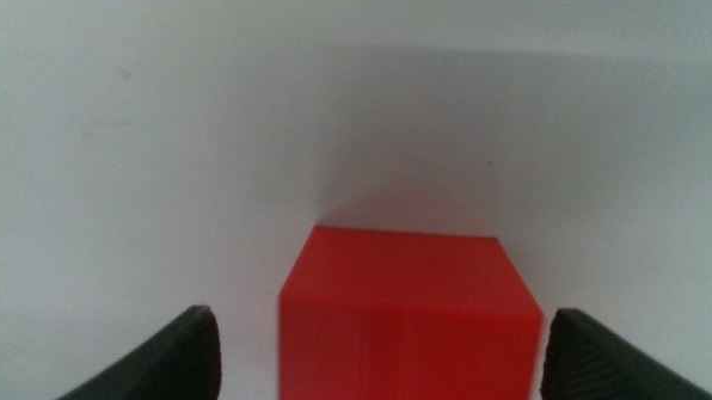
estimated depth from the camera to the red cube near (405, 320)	0.114 m.
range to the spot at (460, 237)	0.156 m.
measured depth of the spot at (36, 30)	0.154 m.
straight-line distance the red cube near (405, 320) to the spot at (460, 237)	0.049 m.
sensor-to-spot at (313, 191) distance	0.157 m.
